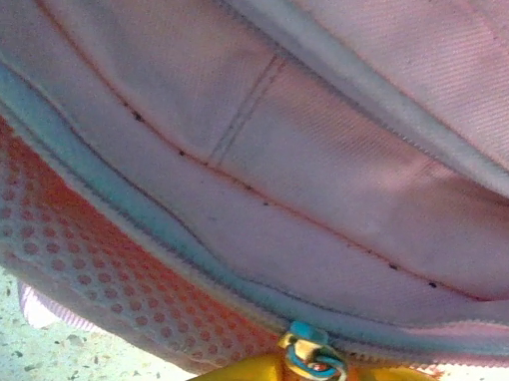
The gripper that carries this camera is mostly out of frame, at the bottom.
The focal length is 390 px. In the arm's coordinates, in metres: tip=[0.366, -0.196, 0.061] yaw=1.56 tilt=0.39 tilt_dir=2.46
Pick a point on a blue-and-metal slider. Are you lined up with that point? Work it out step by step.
Blue-and-metal slider: at (312, 357)
Going straight down, the gripper lands at: (314, 375)
Gap right in the picture ~ -0.003 m
Gap up in the picture ~ 0.010 m
Picture right, in the arm's axes = (cos(yaw), sin(yaw)) = (cos(1.56), sin(1.56)) = (0.011, 1.000)
Picture up, in the arm's axes = (-sin(yaw), cos(yaw)) = (-1.000, 0.011)
Move = gap right * picture right + gap up * picture up = -0.003 * (0.011, 1.000) + 0.010 * (-1.000, 0.011) = (-0.010, -0.003) m
New position = tip + move = (0.366, -0.196) + (-0.010, -0.003) = (0.356, -0.199) m
Length of the move = sqrt((-0.010)**2 + (-0.003)**2) = 0.010 m
Lined up (within 0.02 m)? 0.010 < 0.02, so yes
